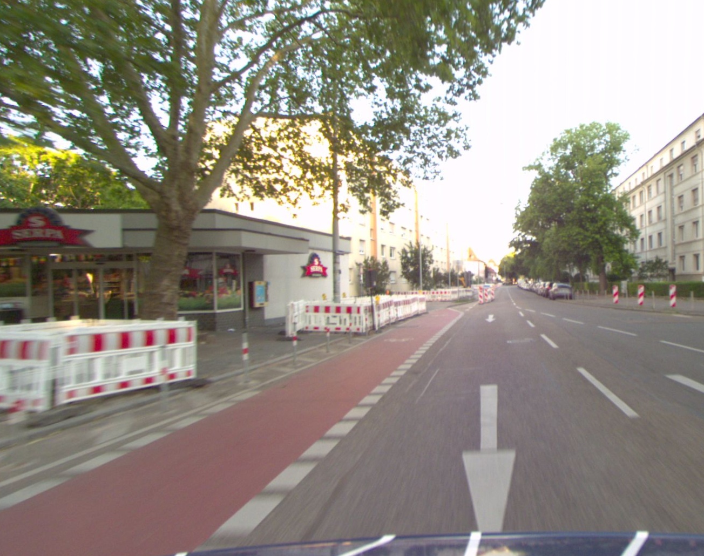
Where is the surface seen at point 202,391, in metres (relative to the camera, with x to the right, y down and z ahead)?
(-2.38, 1.95, 9.28)

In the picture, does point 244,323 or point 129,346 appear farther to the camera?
point 244,323

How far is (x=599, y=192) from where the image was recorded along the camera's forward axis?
4045 centimetres

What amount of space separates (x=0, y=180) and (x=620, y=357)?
53010 millimetres

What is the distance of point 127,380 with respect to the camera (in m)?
10.1

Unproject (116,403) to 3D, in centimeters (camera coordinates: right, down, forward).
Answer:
(-328, 187, 838)

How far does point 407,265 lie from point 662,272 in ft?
86.6

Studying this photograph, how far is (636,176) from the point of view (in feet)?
194

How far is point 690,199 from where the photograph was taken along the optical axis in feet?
131

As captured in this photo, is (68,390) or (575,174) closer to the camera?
(68,390)

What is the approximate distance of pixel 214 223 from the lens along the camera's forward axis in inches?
748

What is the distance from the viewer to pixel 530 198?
4320cm

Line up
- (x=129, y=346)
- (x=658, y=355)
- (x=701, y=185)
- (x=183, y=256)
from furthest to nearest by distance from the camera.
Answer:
(x=701, y=185), (x=183, y=256), (x=658, y=355), (x=129, y=346)

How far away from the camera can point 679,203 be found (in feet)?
140

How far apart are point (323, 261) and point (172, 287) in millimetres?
12490

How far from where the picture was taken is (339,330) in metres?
17.8

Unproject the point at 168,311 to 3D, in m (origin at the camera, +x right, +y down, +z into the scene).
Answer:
(-4.59, 0.91, 14.85)

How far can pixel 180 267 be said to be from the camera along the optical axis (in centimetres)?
1492

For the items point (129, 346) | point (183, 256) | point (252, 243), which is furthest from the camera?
point (252, 243)

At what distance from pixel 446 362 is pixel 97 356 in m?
6.13

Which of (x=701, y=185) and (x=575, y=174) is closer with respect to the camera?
(x=701, y=185)

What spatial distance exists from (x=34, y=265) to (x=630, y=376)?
2013 centimetres

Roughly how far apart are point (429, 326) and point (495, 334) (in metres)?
4.94
